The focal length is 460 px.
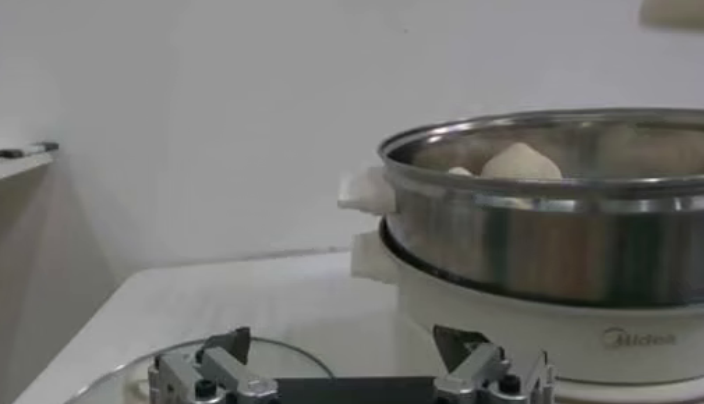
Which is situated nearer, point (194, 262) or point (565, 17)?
point (565, 17)

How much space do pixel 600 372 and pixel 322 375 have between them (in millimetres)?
248

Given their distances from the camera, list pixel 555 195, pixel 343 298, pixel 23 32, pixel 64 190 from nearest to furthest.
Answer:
1. pixel 555 195
2. pixel 343 298
3. pixel 23 32
4. pixel 64 190

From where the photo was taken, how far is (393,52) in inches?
26.29

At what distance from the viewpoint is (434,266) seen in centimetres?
31.8

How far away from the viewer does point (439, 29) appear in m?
0.66

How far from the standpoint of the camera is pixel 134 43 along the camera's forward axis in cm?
64.9

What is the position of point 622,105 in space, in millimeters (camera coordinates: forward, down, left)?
(701, -140, -392)

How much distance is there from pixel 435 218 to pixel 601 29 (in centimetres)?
52.7

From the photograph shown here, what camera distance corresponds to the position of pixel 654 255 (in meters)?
0.25

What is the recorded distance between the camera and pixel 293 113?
0.69 metres

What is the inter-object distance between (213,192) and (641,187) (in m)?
0.60

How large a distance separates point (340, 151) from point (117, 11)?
37.4 cm

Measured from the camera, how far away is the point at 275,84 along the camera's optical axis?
674mm

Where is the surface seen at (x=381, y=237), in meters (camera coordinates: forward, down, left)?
(0.388, 0.030, -0.024)

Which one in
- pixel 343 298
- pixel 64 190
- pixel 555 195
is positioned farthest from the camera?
pixel 64 190

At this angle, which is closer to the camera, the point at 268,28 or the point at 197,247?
the point at 268,28

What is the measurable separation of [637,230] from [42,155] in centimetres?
73.8

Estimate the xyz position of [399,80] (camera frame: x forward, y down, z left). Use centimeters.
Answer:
(68.0, -17.5, -6.7)

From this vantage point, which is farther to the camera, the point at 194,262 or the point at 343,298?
the point at 194,262

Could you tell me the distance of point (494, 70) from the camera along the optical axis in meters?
0.68

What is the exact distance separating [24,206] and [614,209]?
808 mm

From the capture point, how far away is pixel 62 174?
69.3 centimetres
